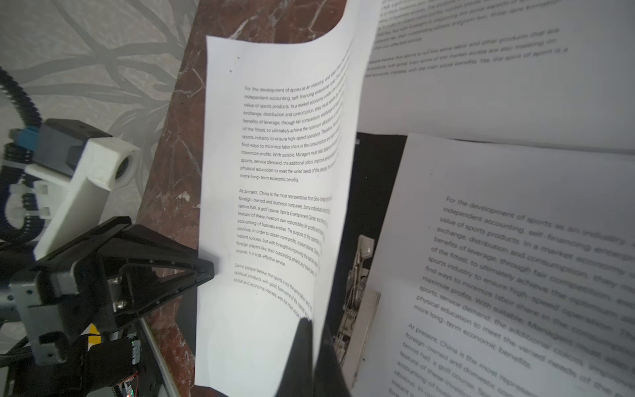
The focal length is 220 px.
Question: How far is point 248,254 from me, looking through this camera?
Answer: ~19.7 cm

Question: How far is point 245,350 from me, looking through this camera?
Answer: ~19.8 cm

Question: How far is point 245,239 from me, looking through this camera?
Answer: ~19.8 cm

